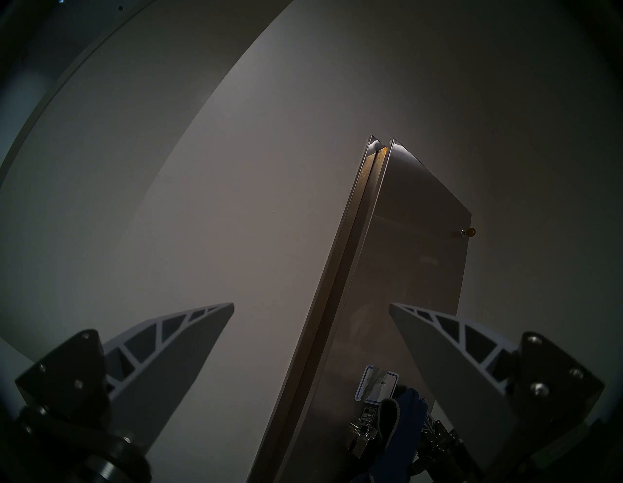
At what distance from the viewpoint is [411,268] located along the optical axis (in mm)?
425

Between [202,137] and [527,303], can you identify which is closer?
[202,137]

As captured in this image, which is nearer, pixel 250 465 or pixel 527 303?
pixel 250 465

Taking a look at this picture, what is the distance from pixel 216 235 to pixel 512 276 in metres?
0.748

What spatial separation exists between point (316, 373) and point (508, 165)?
2.868 feet

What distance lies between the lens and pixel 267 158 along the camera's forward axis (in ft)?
1.205

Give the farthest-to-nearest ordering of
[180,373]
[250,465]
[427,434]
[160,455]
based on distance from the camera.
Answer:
[427,434] → [250,465] → [160,455] → [180,373]

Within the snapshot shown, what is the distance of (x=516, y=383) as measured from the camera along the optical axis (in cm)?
4.7

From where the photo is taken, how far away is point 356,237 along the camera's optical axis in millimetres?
385

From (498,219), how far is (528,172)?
0.183 meters

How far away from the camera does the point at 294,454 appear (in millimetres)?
288

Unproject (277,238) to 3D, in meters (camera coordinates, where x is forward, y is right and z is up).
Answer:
(0.364, -0.051, 0.006)

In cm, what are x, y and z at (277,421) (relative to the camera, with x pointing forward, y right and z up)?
(32.5, -4.9, -26.7)

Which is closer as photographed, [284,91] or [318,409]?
[318,409]

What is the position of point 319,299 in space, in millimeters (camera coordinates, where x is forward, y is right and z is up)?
(381, 15, -92)

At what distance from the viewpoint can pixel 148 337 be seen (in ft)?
0.226

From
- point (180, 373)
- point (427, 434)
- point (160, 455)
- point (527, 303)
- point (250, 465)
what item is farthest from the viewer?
point (527, 303)

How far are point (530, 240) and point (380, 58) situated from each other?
0.635m

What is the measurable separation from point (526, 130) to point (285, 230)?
910 mm

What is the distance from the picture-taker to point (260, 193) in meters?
0.357

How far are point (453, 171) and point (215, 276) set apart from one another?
0.663 metres

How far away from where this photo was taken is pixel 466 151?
67.1 cm

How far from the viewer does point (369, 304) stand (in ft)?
1.212
